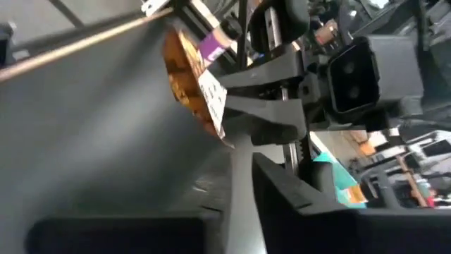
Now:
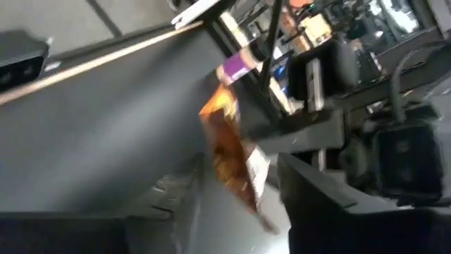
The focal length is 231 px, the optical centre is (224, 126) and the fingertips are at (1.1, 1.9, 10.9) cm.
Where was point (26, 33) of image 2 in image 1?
out of view
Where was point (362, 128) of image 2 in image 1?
[317, 63]
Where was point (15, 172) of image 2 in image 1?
out of view
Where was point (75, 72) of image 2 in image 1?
[43, 61]
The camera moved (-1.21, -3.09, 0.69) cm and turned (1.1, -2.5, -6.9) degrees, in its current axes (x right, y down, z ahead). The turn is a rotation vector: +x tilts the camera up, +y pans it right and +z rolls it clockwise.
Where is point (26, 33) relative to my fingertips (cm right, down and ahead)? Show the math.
Match in image 1: out of view, so can't triangulate
Depth ~ 18.6 cm
Right of the camera ~ -16.2 cm
Down from the camera ~ -7.6 cm
From the fingertips = (right, down, depth) - fingertips = (-16.2, -7.6, 18.6) - (1.1, 1.9, 10.9) = (-17.3, -9.5, 7.7) cm
Would closing now pinch that exact spot? no
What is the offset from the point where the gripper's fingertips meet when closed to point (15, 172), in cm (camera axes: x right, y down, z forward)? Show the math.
Match in image 1: out of view, so can't triangulate
Depth ~ 18.9 cm
Right of the camera ~ -17.4 cm
Down from the camera ~ 3.8 cm
From the fingertips = (right, down, depth) - fingertips = (-17.4, 3.8, 18.9) - (1.1, 1.9, 10.9) = (-18.5, 1.9, 8.0) cm
Would closing now pinch that exact spot? no
